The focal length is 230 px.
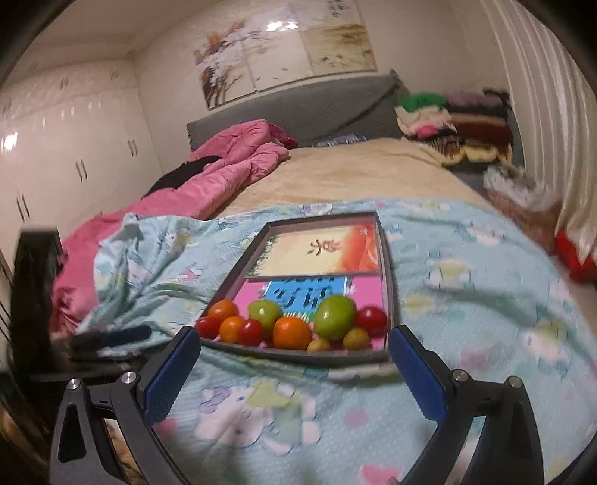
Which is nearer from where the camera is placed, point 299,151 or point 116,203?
point 299,151

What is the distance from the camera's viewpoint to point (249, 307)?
256 mm

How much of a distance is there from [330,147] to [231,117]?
113.0 centimetres

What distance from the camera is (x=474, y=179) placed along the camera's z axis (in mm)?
1077

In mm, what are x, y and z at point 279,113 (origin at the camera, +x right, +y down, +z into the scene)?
(-157, -1355, 1777)

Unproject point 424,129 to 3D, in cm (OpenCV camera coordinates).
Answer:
(85.7, -88.6, 117.2)

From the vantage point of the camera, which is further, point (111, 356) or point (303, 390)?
point (303, 390)

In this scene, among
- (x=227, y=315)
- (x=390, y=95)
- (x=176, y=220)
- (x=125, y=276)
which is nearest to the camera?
(x=227, y=315)

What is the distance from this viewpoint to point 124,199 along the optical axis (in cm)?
191.2

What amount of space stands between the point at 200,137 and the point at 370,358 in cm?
254.6

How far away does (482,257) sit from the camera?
0.264 m

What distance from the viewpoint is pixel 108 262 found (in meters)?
0.375

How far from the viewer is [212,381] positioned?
22.1 centimetres

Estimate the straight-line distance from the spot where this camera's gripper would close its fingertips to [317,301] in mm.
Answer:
161

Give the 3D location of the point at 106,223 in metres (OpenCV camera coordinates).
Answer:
(-1.022, -0.205, 0.904)

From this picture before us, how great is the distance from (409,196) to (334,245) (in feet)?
1.010

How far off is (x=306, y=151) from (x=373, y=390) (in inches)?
66.87

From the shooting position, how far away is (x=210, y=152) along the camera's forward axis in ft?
5.523

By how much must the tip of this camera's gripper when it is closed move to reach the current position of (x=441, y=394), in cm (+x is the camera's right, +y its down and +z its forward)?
(4.8, 0.8, -7.3)

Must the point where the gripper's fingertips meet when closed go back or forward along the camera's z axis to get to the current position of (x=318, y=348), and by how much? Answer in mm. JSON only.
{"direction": "forward", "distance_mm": 75}

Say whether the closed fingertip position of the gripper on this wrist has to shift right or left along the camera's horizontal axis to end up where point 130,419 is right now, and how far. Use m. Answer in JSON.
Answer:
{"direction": "left", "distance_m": 0.050}

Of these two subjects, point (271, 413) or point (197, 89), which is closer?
point (271, 413)

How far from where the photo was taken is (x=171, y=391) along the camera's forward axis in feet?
0.235

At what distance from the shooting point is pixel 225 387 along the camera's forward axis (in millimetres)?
215

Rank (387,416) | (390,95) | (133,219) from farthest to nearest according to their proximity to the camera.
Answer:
1. (390,95)
2. (133,219)
3. (387,416)

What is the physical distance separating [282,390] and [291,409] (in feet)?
0.074
